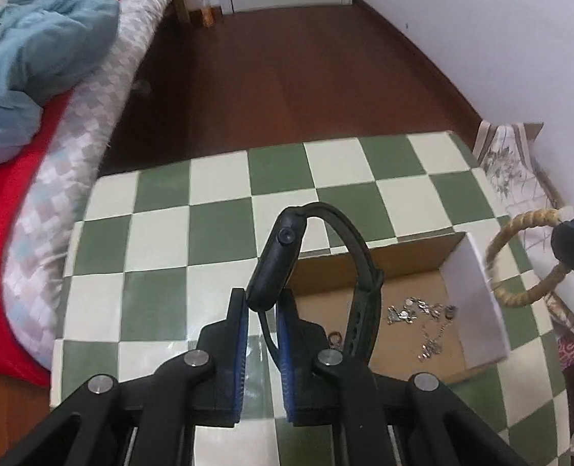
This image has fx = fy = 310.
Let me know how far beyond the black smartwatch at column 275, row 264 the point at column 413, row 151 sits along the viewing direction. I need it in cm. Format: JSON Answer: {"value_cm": 29.1}
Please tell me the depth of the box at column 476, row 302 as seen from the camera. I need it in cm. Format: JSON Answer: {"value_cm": 23.8}
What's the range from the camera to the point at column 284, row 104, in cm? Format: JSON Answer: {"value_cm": 116.1}
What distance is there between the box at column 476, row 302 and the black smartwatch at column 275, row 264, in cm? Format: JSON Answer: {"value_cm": 22.6}
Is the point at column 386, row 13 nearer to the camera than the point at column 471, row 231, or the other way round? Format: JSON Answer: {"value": "point at column 471, row 231"}
